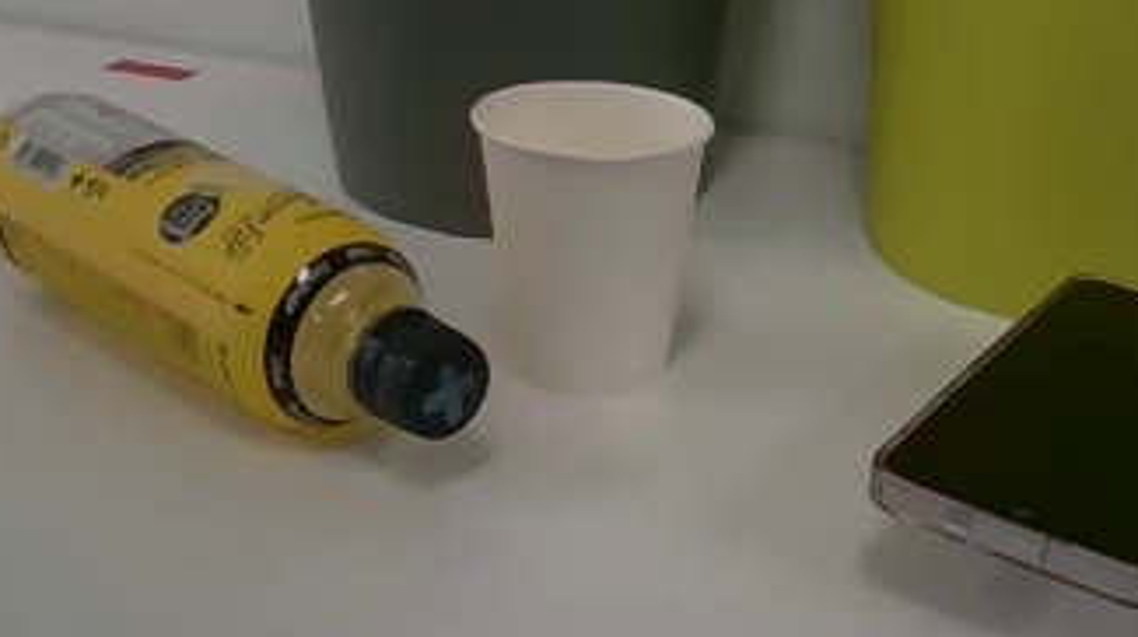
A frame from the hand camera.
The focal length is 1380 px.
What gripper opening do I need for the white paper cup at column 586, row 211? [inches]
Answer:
2.3 in.
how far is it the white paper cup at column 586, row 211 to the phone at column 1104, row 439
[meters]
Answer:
0.159 m.
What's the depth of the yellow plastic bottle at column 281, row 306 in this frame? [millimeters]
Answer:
364 mm.
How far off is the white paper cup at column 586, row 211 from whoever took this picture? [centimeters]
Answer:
39.4 cm.
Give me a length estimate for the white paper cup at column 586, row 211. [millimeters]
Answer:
102 mm.
